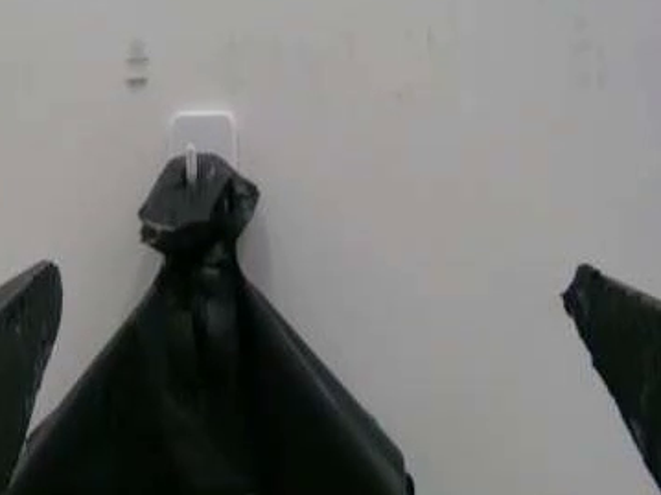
Query: Need depth of the point at x=632, y=56 from the camera.
Result: 439mm
Query: Which is more close to camera, the point at x=380, y=111 or the point at x=371, y=462?
Result: the point at x=371, y=462
Query: What's the camera depth reading for the point at x=203, y=26?
Result: 437mm
